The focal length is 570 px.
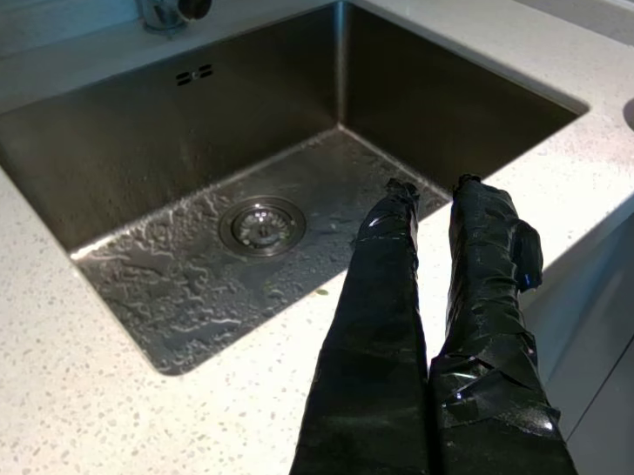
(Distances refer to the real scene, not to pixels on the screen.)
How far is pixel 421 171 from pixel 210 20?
0.350 meters

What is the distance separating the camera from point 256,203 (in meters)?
0.793

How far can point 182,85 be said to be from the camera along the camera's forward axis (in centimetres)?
70.7

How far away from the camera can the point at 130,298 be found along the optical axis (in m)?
0.686

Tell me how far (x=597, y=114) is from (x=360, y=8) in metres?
0.367

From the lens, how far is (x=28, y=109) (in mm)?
601

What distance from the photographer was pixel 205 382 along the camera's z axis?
34.9cm

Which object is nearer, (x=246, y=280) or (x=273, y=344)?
(x=273, y=344)

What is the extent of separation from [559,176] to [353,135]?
451 millimetres

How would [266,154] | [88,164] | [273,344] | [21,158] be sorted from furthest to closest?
1. [266,154]
2. [88,164]
3. [21,158]
4. [273,344]

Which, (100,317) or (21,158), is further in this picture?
(21,158)

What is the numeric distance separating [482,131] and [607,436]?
494 mm

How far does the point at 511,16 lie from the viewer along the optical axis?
2.414 ft

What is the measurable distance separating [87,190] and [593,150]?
56.2cm

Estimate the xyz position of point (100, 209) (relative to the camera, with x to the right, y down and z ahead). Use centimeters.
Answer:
(-26.5, -3.4, 71.8)

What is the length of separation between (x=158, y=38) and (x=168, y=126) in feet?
0.339

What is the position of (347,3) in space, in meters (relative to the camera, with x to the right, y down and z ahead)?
(0.043, -0.324, 0.793)

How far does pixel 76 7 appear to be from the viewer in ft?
2.221

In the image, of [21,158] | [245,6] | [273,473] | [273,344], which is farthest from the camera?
[245,6]

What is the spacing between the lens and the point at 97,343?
0.374 meters

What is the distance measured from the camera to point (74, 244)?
2.357 ft

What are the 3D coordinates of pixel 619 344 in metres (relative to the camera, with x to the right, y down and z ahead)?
(0.394, 0.141, 0.702)

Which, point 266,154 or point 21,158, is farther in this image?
point 266,154
